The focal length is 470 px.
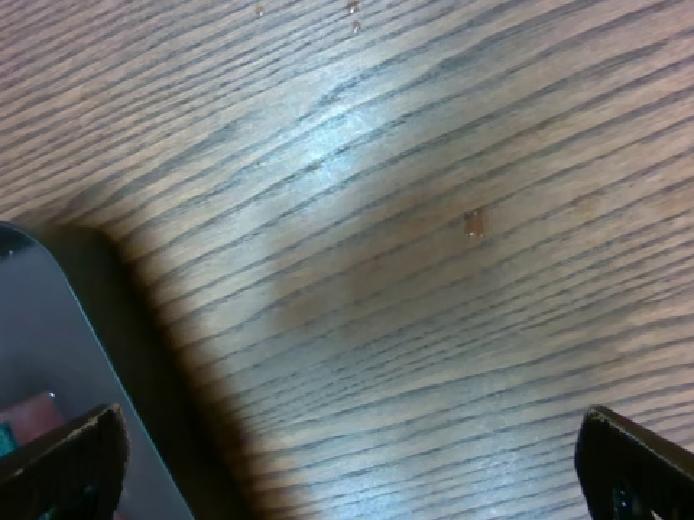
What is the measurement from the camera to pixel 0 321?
19.1 cm

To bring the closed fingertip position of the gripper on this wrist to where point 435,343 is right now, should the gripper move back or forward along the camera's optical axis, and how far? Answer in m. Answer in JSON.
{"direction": "forward", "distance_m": 0.087}

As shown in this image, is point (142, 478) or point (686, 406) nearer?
point (686, 406)

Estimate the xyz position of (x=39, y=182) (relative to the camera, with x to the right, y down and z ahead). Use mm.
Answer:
(-119, -30, 181)

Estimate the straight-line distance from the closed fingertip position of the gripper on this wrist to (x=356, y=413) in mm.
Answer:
100

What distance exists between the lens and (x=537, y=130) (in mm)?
163

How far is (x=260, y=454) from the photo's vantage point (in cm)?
19.8

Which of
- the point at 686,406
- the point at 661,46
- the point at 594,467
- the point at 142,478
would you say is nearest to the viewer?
the point at 594,467

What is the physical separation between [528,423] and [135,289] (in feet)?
0.541

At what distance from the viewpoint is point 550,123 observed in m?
0.163

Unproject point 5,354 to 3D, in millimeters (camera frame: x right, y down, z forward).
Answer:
(-142, 39, 194)

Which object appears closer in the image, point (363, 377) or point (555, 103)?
point (555, 103)

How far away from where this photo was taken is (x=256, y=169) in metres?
0.174

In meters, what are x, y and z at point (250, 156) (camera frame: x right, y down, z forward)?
(-0.035, -0.038, 0.173)

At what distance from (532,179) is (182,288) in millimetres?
138

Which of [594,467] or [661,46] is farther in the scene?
[661,46]

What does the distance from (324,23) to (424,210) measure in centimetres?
7.4

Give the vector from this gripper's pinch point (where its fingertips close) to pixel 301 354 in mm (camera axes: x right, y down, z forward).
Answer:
(-19, 3, 92)

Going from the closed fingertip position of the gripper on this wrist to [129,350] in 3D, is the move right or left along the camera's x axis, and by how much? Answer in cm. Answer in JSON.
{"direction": "left", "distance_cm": 7.5}

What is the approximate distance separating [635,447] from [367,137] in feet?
0.411

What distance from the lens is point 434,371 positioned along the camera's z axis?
0.606 ft

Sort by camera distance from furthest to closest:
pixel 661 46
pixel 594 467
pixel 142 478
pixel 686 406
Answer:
pixel 142 478 → pixel 686 406 → pixel 661 46 → pixel 594 467

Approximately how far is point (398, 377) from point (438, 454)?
0.038 metres

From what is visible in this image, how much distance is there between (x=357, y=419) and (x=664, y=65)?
0.559 feet

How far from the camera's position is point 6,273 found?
186 millimetres

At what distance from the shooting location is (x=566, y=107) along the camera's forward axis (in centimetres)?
16.1

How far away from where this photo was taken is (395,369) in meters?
0.186
